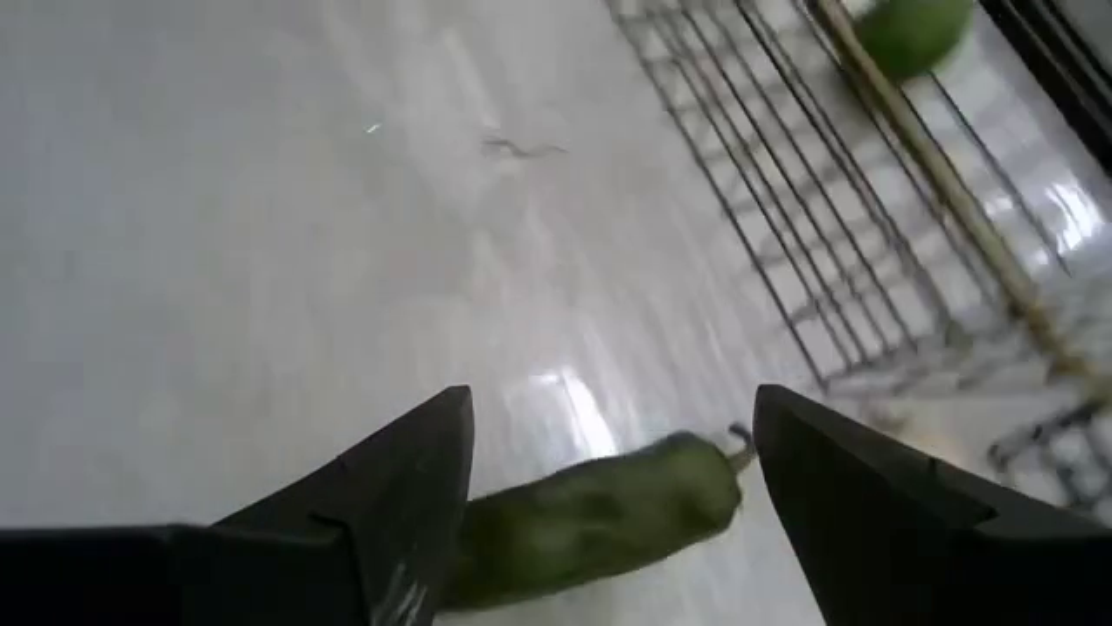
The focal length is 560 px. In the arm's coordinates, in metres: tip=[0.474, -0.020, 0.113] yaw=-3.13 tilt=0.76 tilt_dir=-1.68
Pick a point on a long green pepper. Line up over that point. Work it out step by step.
Long green pepper: at (600, 505)
Going straight down, the gripper lands at: (563, 470)
Gap right in the picture ≈ 0.012 m
Gap up in the picture ≈ -0.012 m
Picture right, in the arm's axes = (cos(yaw), sin(yaw)) = (cos(-3.13), sin(-3.13)) = (-1.000, -0.012)
Picture up, in the arm's axes = (-sin(yaw), cos(yaw)) = (0.012, -1.000)
Move = gap right × picture right + gap up × picture up = 0.012 × (-1.000, -0.012) + (-0.012) × (0.012, -1.000) = (-0.012, 0.012) m
Goal = tip + move = (0.474, -0.020) + (-0.012, 0.012) = (0.462, -0.008) m
Length of the move = √((-0.012)² + 0.012²) = 0.017 m
Already lined up (within 0.02 m)? 0.017 < 0.02, so yes
